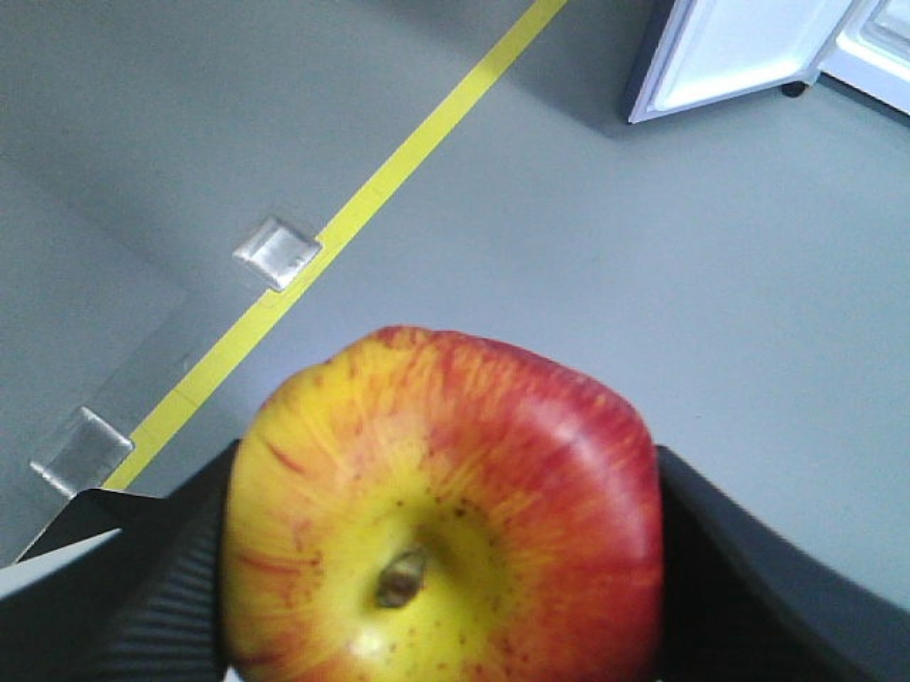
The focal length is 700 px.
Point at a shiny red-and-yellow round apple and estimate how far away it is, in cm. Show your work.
Pixel: (442, 498)
Opposite edges: (228, 504), (660, 504)
Span in pixels = 660 - 228 = 432 px
Real span ≈ 6.1 cm
Distance = focal length * real span / span in pixels = 700 * 6.1 / 432 = 9.9 cm
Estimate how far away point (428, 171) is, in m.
1.319
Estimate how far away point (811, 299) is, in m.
1.217
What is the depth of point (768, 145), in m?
1.355
